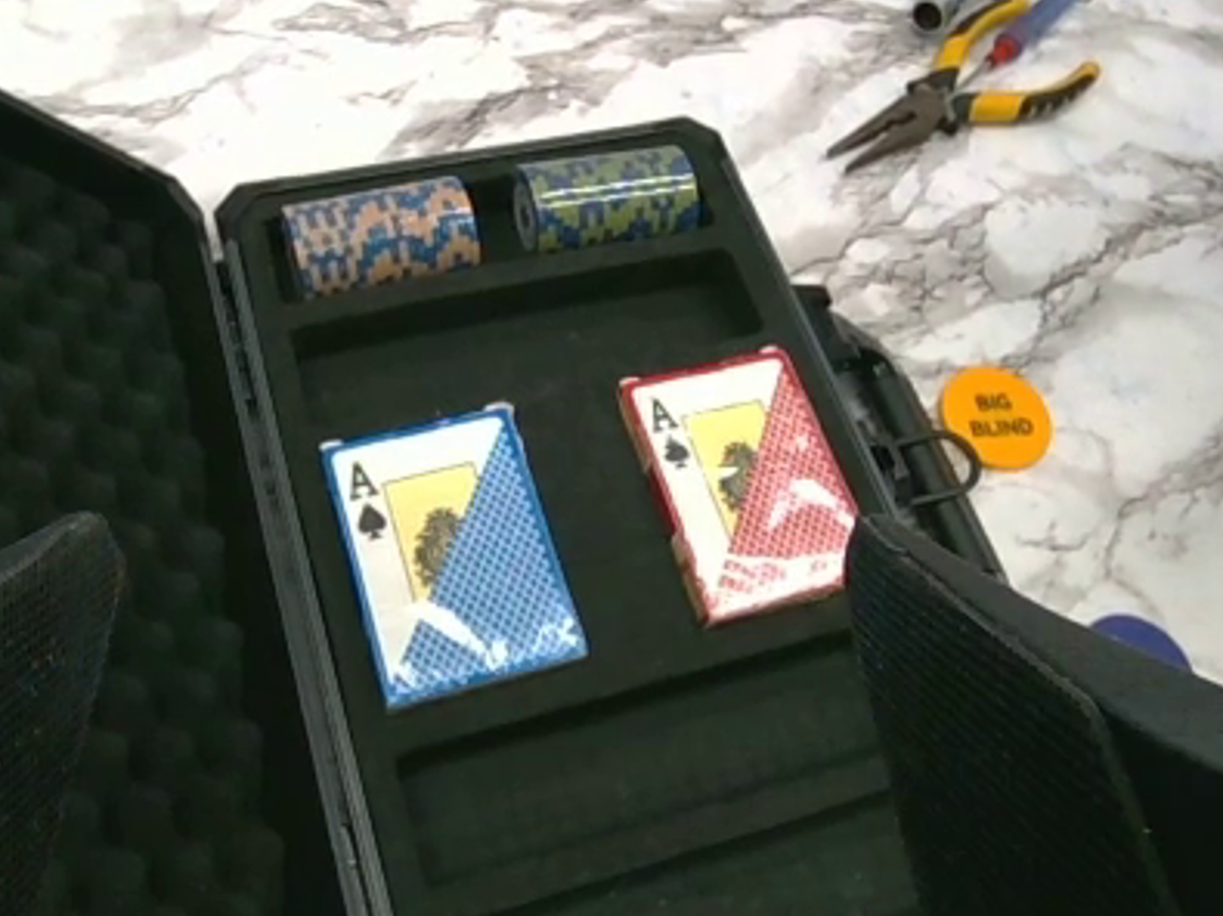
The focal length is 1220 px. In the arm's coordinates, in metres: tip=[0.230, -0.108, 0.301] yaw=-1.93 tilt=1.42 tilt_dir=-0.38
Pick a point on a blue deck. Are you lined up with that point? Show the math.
Blue deck: pixel (453, 552)
Spot straight below the gripper: (408, 877)
Gap right in the picture ~ 0.009 m
Gap up in the picture ~ 0.097 m
Picture right, in the arm's axes = (cos(yaw), sin(yaw)) = (cos(-1.93), sin(-1.93)) = (-0.352, -0.936)
Picture up, in the arm's axes = (-sin(yaw), cos(yaw)) = (0.936, -0.352)
Move = gap right * picture right + gap up * picture up = 0.009 * (-0.352, -0.936) + 0.097 * (0.936, -0.352) = (0.088, -0.043) m
New position = tip + move = (0.230, -0.108) + (0.088, -0.043) = (0.318, -0.151) m
Distance to move = sqrt(0.088**2 + (-0.043)**2) = 0.098 m
Lined up (within 0.02 m)? 0.098 >= 0.02, so no
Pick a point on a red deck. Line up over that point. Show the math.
Red deck: pixel (766, 487)
Spot straight below the gripper: (408, 877)
Gap right in the picture ~ 0.117 m
Gap up in the picture ~ 0.127 m
Picture right, in the arm's axes = (cos(yaw), sin(yaw)) = (cos(-1.93), sin(-1.93)) = (-0.352, -0.936)
Picture up, in the arm's axes = (-sin(yaw), cos(yaw)) = (0.936, -0.352)
Move = gap right * picture right + gap up * picture up = 0.117 * (-0.352, -0.936) + 0.127 * (0.936, -0.352) = (0.078, -0.154) m
New position = tip + move = (0.230, -0.108) + (0.078, -0.154) = (0.308, -0.262) m
Distance to move = sqrt(0.078**2 + (-0.154)**2) = 0.173 m
Already lined up (within 0.02 m)? 0.173 >= 0.02, so no
